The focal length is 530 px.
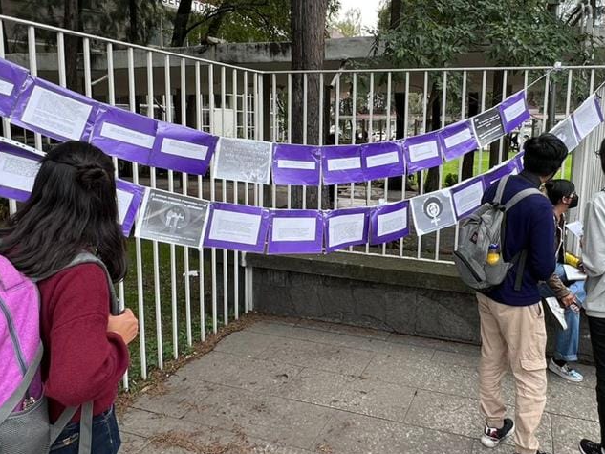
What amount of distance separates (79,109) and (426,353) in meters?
3.03

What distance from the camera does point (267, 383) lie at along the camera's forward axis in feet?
12.7

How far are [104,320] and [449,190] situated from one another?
10.1 feet

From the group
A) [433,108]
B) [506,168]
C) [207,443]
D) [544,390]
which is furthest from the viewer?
[433,108]

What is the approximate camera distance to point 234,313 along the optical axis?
16.6 feet

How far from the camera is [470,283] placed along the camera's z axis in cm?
274

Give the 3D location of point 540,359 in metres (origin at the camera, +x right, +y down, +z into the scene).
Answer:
(1.26, 0.69, 2.70)

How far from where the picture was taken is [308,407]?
354cm

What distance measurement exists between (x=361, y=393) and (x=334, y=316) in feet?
4.10

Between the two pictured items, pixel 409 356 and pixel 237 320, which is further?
pixel 237 320

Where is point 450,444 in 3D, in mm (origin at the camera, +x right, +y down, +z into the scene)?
(877, 1258, 3073)

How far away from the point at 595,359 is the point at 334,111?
277 centimetres

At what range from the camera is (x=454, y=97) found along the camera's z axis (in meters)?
6.33

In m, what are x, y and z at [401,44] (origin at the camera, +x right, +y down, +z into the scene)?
(1.18, -2.12, 5.95)

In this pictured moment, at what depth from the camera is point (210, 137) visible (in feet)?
11.9

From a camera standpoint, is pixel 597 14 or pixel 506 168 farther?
pixel 597 14

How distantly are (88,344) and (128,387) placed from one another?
2547 millimetres

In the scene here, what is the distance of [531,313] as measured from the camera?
2641 millimetres

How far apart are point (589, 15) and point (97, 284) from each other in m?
7.34

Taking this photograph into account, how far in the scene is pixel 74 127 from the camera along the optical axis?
296cm

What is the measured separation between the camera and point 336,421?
337cm

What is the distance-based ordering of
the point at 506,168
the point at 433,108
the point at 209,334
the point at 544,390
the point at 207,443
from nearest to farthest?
the point at 544,390
the point at 207,443
the point at 506,168
the point at 209,334
the point at 433,108

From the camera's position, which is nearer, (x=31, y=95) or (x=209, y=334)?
(x=31, y=95)
